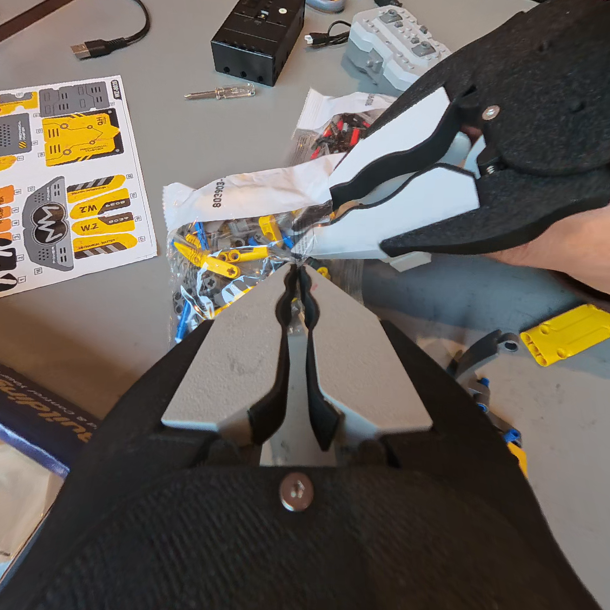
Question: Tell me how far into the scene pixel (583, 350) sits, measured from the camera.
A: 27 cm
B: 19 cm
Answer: B

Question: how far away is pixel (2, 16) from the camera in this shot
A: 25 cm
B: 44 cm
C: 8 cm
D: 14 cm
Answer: A

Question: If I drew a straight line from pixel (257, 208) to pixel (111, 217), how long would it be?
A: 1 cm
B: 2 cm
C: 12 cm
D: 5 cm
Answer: C

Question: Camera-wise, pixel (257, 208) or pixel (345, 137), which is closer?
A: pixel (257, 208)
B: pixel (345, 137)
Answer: A

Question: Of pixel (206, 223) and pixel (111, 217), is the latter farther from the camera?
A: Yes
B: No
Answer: A

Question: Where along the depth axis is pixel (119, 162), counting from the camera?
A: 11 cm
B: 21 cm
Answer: B

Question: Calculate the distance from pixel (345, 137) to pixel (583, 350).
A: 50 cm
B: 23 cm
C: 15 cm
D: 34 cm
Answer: B

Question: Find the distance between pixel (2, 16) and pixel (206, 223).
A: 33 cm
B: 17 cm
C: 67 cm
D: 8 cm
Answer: A

